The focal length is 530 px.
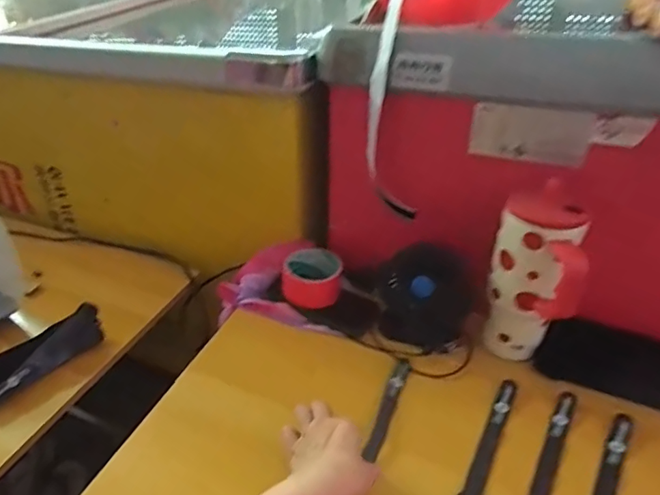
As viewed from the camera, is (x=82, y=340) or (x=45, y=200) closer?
(x=82, y=340)

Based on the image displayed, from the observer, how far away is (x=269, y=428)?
627 millimetres

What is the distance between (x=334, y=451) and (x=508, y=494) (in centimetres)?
19.2

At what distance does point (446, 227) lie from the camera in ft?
2.498

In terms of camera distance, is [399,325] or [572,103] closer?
[572,103]

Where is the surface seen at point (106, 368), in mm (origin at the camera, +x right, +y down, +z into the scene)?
(-353, 191, 786)

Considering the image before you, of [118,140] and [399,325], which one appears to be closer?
[399,325]

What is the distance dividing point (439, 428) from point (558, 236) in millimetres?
253

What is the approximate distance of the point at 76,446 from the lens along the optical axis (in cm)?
115.6

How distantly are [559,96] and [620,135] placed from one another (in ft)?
0.250

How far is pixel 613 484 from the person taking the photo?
0.590m

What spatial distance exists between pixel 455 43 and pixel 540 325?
0.354 m

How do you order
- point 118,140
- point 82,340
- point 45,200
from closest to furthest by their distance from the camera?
point 82,340 < point 45,200 < point 118,140

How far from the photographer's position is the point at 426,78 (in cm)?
66.9

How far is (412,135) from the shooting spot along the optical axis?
70.6 centimetres

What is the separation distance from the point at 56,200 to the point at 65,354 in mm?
489

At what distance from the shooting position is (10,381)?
69.0 centimetres

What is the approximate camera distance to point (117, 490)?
1.817ft

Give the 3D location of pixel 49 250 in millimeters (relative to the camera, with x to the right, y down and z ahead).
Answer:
(-580, 5, 1020)

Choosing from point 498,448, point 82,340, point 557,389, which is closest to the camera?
point 498,448

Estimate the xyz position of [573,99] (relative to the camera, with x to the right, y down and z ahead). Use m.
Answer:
(0.268, -0.166, 0.650)

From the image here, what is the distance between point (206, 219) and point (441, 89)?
97.2 centimetres

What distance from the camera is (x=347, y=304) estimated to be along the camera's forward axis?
808mm
